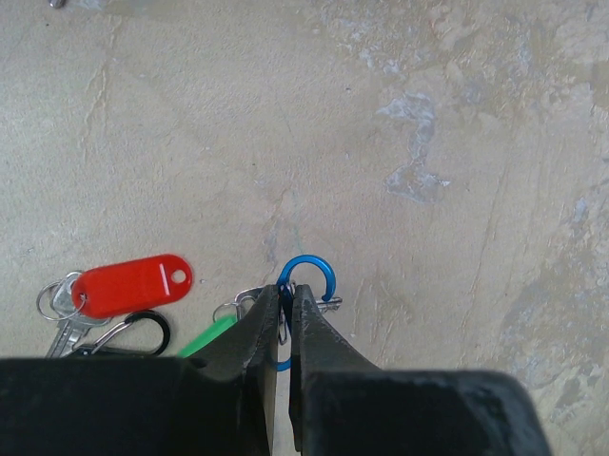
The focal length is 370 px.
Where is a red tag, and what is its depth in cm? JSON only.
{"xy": [112, 290], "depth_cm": 15.8}
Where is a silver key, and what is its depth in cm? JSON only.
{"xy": [74, 328], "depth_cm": 15.7}
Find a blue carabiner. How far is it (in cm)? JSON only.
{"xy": [286, 296], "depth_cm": 12.8}
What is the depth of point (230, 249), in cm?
17.3
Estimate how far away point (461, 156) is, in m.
0.201
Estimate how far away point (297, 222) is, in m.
0.181
